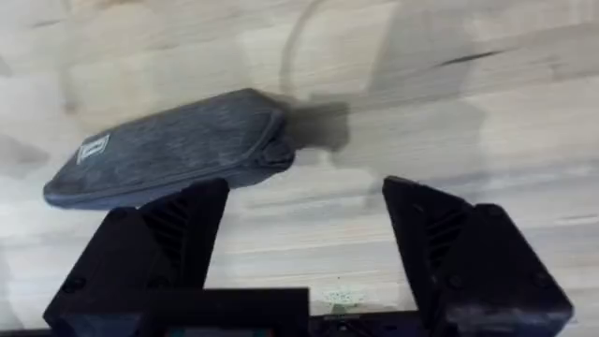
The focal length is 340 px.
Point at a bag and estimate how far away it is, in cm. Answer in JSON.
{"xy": [215, 139], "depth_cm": 28.5}
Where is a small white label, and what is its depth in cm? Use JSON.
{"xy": [90, 149], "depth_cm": 32.8}
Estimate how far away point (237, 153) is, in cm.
27.7
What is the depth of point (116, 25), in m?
0.329
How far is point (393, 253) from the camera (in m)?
0.380
